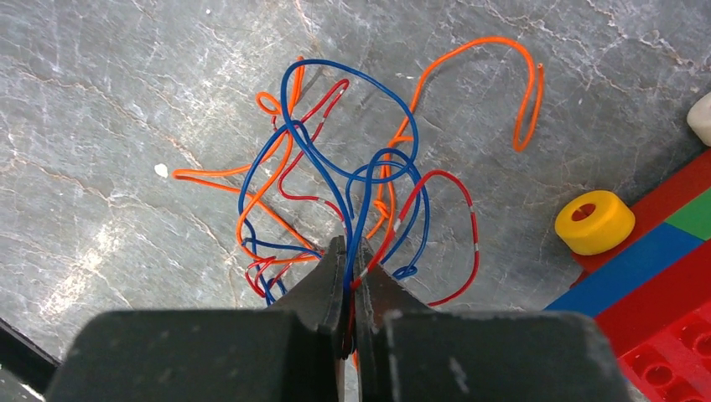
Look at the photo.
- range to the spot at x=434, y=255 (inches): 7
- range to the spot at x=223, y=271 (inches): 8
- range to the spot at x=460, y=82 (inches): 6
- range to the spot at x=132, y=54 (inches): 7
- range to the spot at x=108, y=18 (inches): 6
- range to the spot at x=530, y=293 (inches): 7
